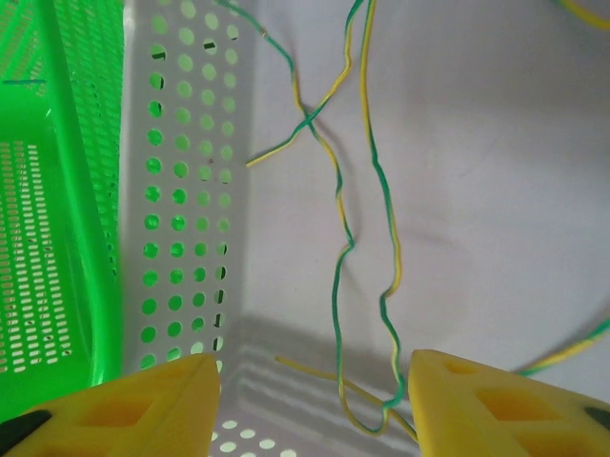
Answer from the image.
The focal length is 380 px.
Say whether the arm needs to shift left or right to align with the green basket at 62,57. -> left
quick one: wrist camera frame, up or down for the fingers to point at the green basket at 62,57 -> up
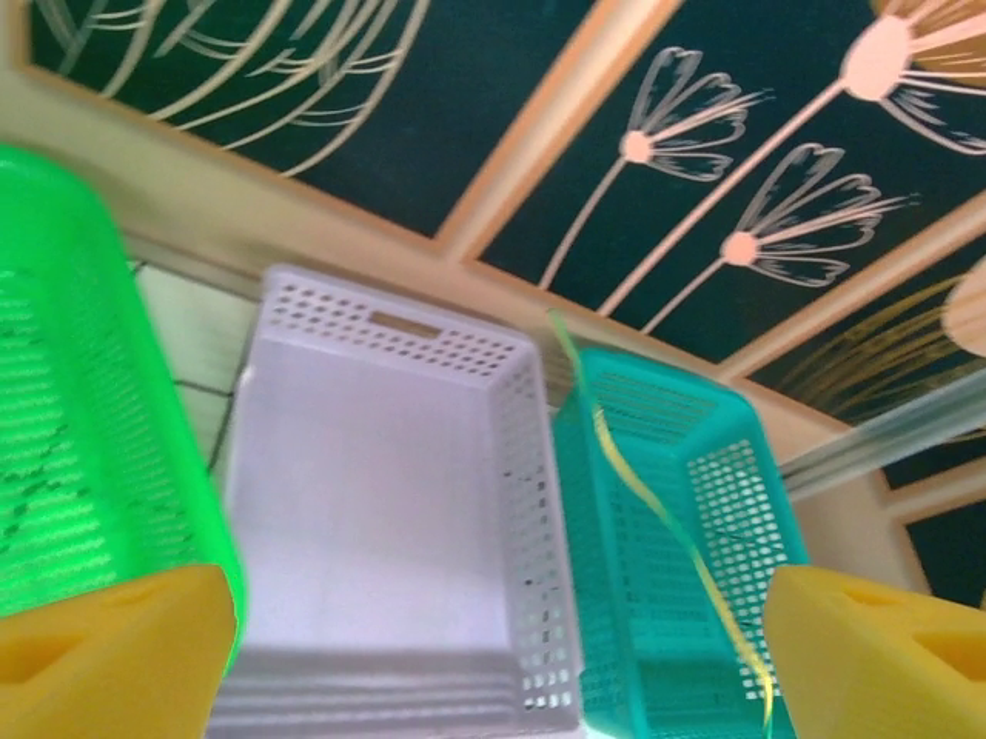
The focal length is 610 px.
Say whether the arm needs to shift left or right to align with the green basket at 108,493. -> left
